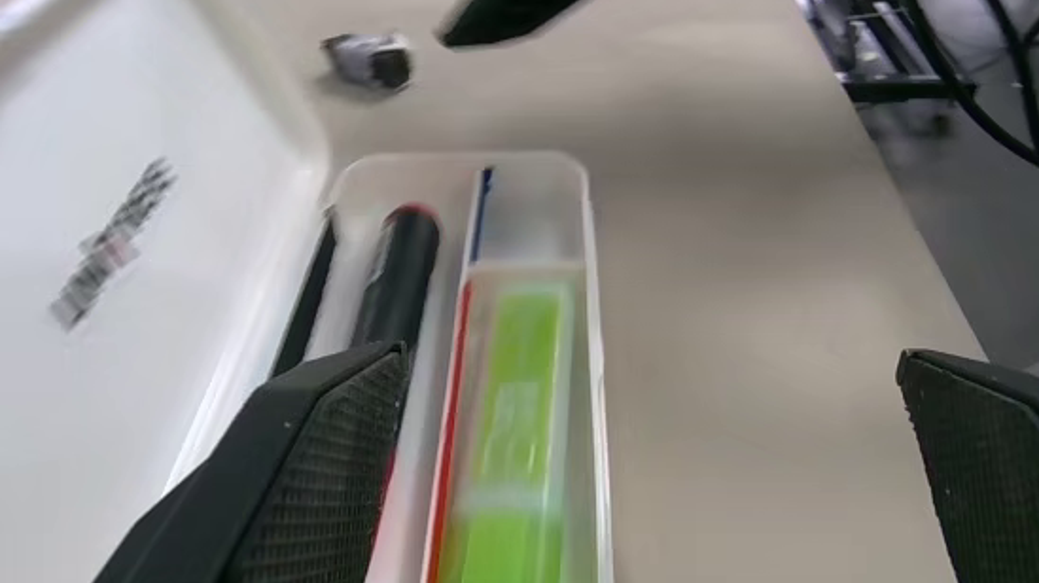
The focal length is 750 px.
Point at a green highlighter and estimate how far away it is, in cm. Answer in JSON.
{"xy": [498, 576], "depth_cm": 15.3}
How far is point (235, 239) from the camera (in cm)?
20.3
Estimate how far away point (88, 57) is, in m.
0.163
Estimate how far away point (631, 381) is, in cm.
21.4
